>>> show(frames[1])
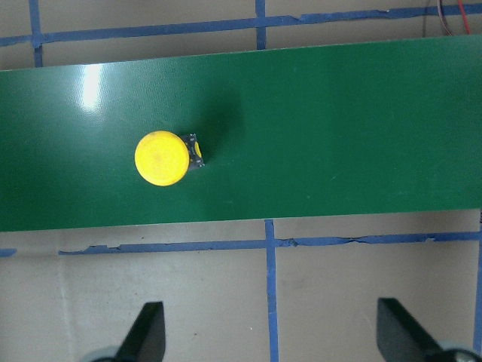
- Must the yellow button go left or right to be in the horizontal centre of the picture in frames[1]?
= right
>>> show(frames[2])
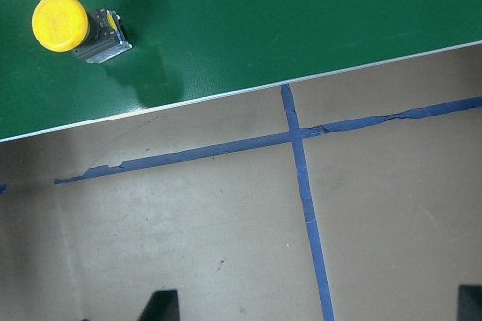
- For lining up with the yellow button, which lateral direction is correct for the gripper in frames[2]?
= left
